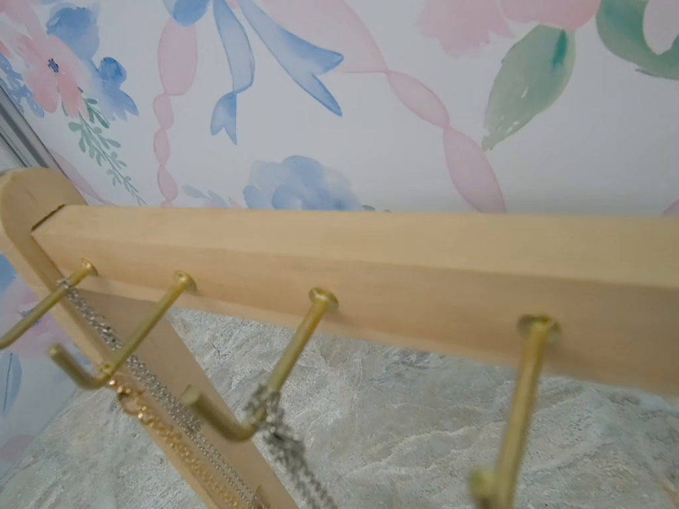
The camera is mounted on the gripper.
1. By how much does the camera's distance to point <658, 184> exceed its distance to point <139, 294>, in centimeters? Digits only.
21.0
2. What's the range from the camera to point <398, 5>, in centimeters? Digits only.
33.6
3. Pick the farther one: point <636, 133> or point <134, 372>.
point <636, 133>
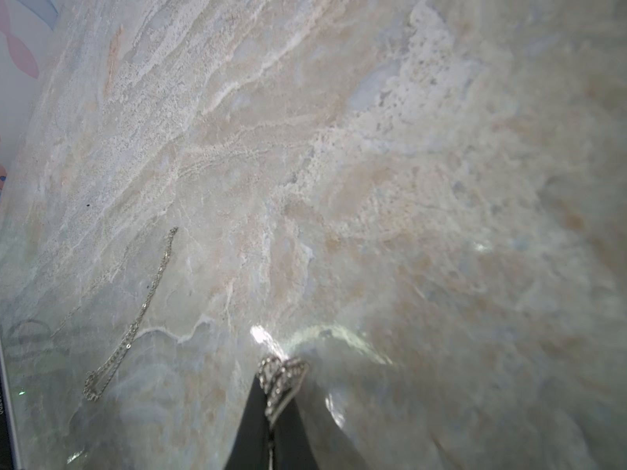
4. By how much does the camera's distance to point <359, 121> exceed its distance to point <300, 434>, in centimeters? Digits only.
3.7
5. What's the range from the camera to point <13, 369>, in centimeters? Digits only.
22.2
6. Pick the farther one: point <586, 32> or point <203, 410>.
point <203, 410>
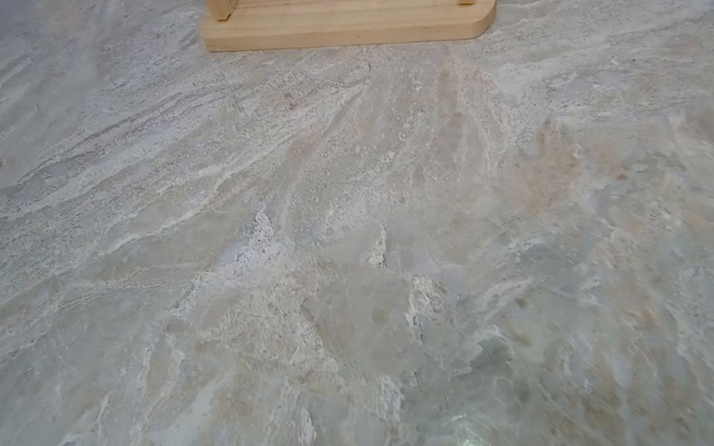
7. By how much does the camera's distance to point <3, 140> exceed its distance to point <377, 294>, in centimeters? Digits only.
15.4
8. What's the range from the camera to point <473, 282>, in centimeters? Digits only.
21.2
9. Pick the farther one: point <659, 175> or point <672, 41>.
point <672, 41>
